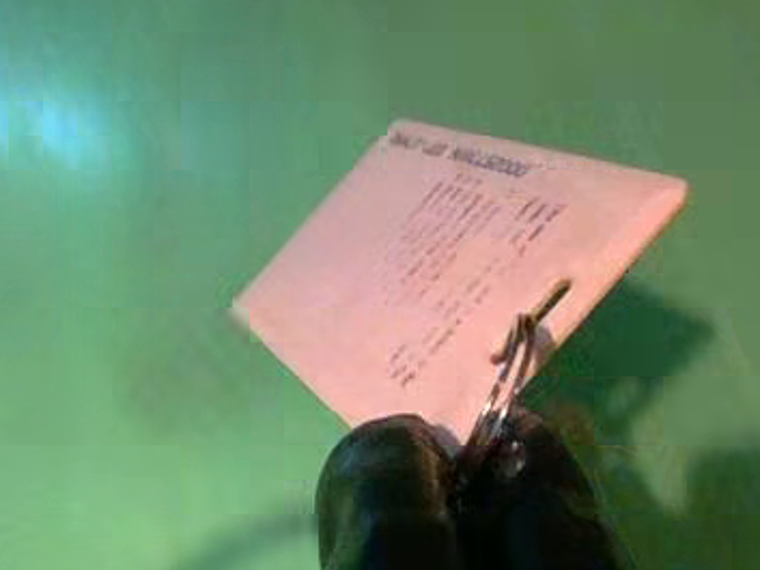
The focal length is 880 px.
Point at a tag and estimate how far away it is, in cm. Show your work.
Pixel: (390, 302)
Opposite edges: (326, 404), (550, 151)
Span in the image = sqrt((550 - 326)**2 + (404 - 151)**2) = 338 px
Real span ~ 5.1 cm
Distance from the camera = focal length * real span / span in the image = 880 * 5.1 / 338 = 13.3 cm
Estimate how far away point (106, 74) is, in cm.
25.0
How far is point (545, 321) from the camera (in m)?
0.11
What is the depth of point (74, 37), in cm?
26.5
